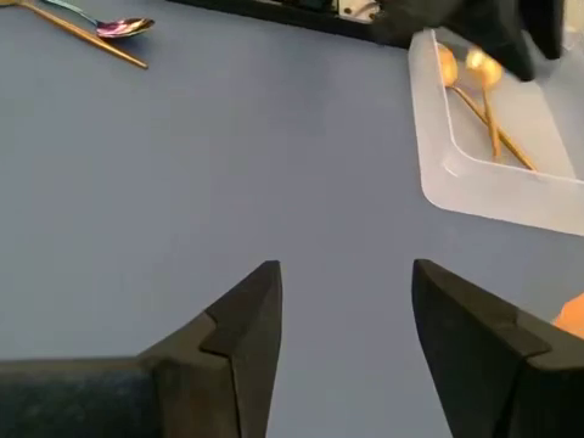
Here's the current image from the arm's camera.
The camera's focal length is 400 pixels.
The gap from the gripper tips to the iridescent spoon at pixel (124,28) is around 37.1 centimeters.
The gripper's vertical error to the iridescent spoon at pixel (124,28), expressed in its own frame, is 9.3 centimeters up.
